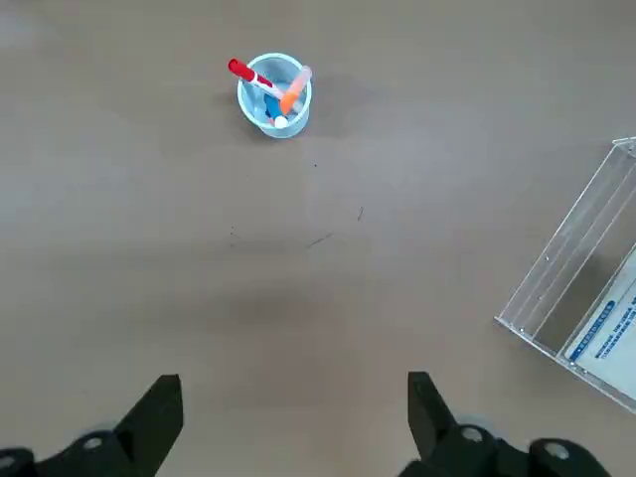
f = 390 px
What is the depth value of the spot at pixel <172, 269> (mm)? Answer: 592 mm
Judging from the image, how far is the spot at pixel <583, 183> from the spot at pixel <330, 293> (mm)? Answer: 410 mm
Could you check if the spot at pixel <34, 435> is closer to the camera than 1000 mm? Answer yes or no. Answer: yes
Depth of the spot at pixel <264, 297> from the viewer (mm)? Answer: 594 mm
